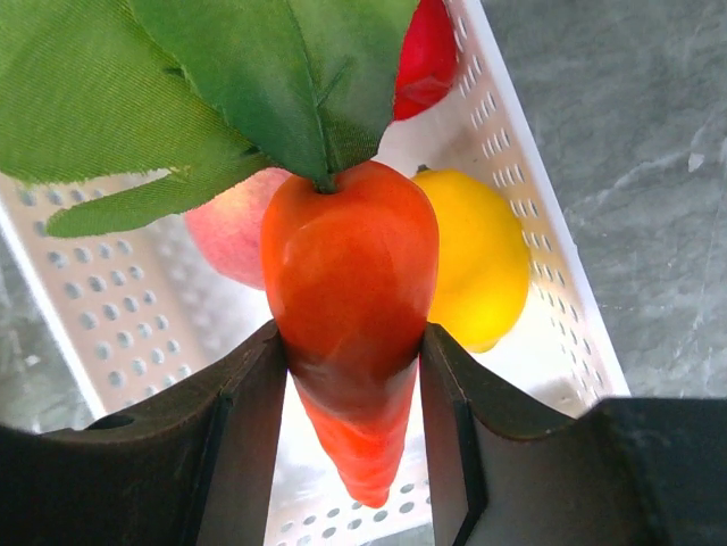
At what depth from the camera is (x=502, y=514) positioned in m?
0.060

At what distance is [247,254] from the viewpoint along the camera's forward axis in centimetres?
21.5

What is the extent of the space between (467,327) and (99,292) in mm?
173

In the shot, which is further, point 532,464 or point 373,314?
point 373,314

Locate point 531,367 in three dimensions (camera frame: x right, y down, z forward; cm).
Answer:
(9.2, 5.2, 26.9)

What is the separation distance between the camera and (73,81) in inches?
2.92

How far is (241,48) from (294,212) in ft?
0.116

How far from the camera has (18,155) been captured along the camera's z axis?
0.076 metres

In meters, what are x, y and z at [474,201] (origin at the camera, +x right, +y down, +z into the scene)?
(0.048, -0.031, 0.212)

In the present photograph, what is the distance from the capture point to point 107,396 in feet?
0.717

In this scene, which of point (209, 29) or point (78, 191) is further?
point (78, 191)

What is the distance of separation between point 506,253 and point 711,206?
0.127 meters

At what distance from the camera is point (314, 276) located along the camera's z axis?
0.346ft

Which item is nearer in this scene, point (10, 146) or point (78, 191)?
point (10, 146)

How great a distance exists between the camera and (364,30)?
86 mm

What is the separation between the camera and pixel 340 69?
8.8 cm

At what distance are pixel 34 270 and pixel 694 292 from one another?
318mm

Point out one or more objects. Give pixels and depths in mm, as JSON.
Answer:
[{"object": "peach", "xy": [231, 233], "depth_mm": 212}, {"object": "red pepper", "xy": [432, 58], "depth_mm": 192}, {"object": "carrot", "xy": [345, 286], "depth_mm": 106}]
